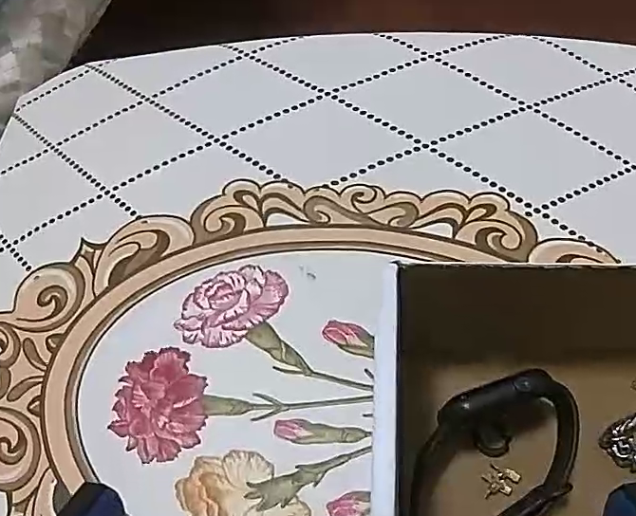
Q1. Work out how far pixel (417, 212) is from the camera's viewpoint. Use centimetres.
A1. 26.3

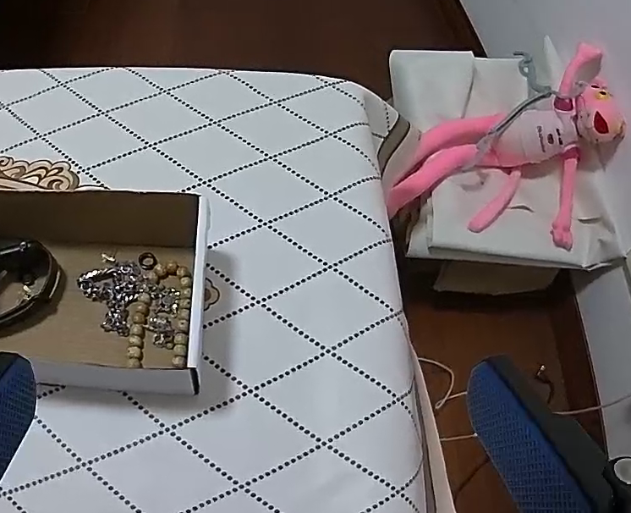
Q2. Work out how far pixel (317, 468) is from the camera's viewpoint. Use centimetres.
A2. 34.0

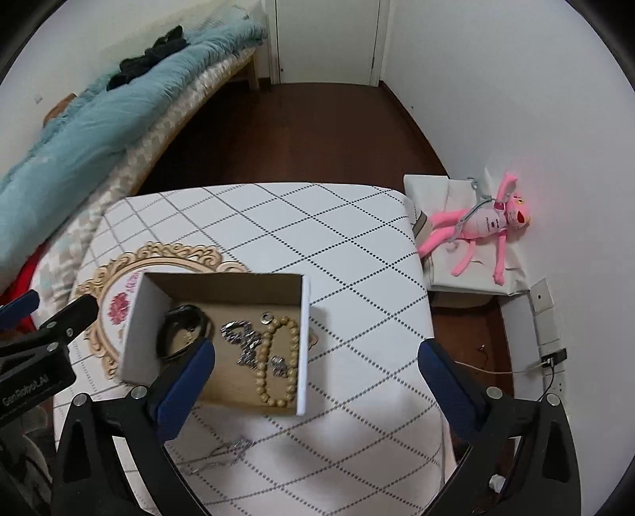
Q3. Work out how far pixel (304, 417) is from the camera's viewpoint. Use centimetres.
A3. 22.0

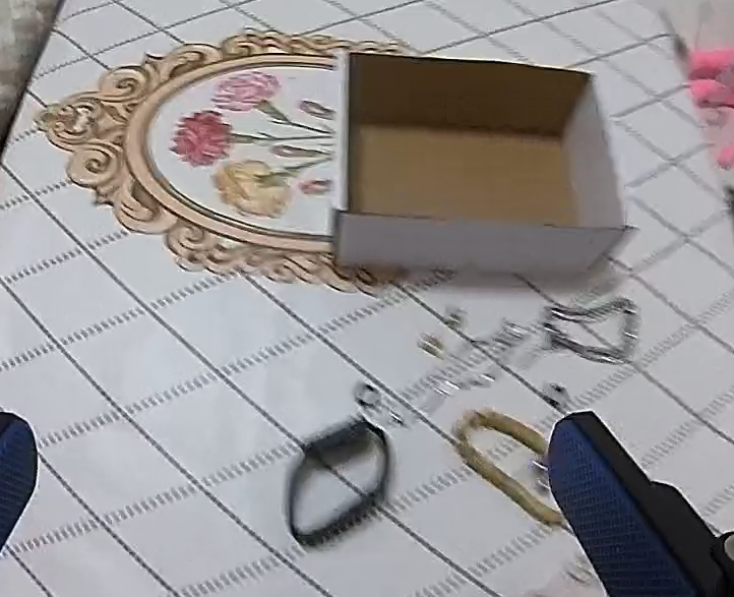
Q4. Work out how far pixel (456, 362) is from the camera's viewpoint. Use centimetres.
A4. 38.7

